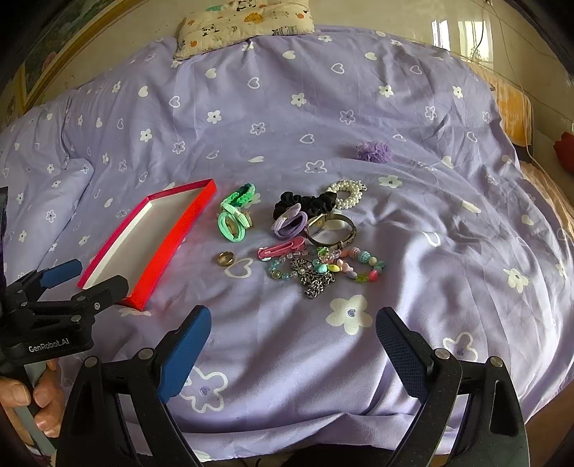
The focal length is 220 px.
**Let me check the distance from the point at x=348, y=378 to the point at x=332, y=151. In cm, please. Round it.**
44

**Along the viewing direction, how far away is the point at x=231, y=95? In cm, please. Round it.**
51

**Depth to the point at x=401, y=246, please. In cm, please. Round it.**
22

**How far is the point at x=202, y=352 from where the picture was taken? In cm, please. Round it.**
17

